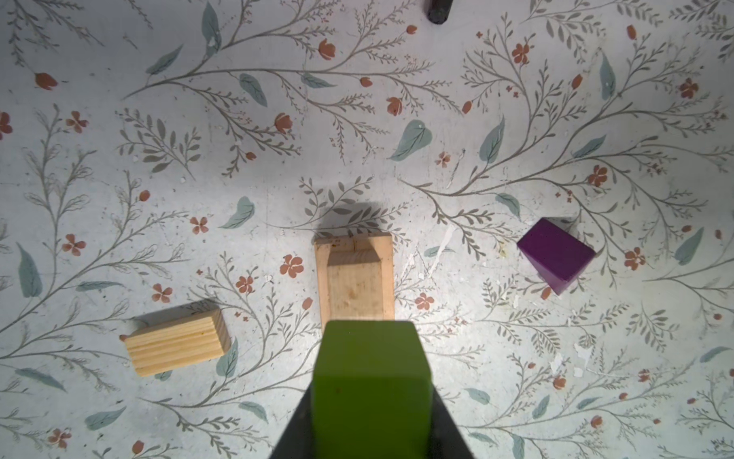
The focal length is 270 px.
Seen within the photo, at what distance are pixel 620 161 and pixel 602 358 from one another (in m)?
0.157

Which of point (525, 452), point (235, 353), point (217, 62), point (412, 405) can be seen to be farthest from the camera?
point (525, 452)

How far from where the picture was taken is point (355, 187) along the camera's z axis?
0.198 m

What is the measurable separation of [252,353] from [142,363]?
70mm

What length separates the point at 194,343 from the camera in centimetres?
18.9

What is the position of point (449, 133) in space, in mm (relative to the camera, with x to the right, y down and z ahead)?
(60, -65, 199)

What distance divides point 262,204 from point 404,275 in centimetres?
11.5

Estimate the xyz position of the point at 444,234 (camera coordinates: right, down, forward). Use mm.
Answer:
(59, 4, 209)

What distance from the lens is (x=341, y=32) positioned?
0.184m

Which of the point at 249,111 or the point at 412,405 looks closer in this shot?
the point at 412,405

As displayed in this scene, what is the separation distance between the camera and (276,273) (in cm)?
20.2

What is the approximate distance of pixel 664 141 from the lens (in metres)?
0.213

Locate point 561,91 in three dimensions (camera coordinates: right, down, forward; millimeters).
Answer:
(143, -95, 201)

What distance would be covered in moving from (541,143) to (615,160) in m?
0.064

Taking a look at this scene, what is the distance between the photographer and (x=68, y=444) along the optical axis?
0.675 ft

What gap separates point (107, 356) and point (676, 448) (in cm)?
50.3

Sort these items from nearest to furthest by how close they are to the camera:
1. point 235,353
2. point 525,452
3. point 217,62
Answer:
1. point 217,62
2. point 235,353
3. point 525,452

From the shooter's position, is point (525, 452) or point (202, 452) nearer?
point (202, 452)

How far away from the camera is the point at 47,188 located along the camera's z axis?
181 millimetres

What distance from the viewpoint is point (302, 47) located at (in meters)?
0.183

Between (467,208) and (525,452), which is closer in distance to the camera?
(467,208)

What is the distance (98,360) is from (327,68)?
10.04 inches

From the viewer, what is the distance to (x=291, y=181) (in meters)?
0.194
